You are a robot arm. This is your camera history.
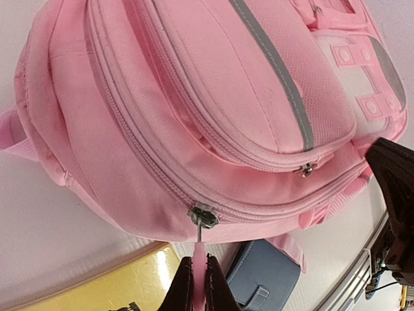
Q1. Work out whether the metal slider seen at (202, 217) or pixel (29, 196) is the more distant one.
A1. Pixel (29, 196)

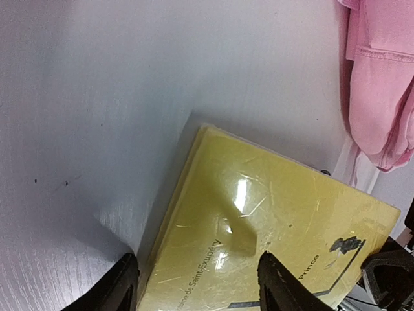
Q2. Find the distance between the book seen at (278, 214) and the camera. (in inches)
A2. About 4.0in

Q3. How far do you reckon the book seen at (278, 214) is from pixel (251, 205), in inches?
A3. About 0.7in

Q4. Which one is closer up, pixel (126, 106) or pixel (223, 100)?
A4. Pixel (126, 106)

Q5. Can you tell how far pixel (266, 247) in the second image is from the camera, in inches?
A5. About 4.2in

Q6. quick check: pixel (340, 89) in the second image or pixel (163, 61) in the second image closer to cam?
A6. Pixel (163, 61) in the second image

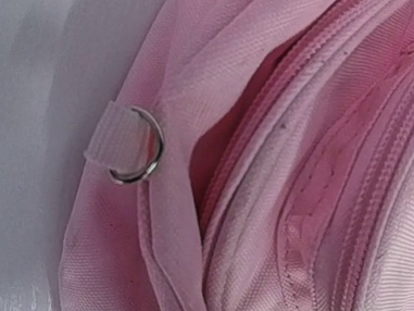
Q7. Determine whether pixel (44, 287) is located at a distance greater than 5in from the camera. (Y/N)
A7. N

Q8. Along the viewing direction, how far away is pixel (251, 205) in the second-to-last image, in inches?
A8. About 3.8in

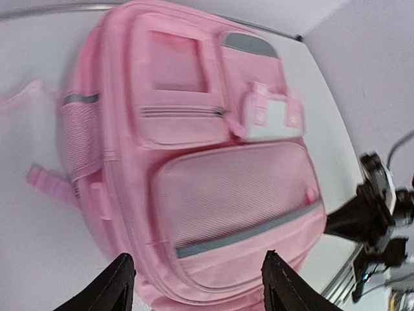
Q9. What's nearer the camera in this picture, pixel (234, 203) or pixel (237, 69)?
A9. Pixel (234, 203)

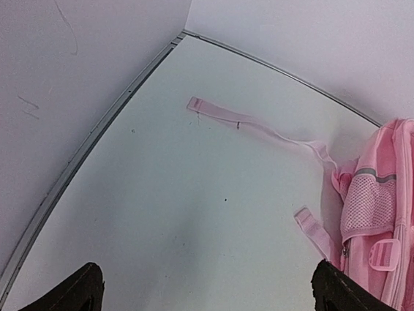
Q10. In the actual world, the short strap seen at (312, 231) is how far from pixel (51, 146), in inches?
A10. About 12.6in

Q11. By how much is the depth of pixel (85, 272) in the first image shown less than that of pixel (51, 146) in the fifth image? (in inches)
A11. 2.7in

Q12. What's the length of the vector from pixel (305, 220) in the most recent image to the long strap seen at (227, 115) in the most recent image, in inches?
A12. About 7.2in

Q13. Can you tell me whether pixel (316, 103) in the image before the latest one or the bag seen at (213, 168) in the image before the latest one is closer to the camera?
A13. The bag seen at (213, 168) in the image before the latest one

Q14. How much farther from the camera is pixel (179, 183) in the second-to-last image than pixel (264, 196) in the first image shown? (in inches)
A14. 3.8in

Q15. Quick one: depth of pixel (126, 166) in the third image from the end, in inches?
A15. About 3.0in

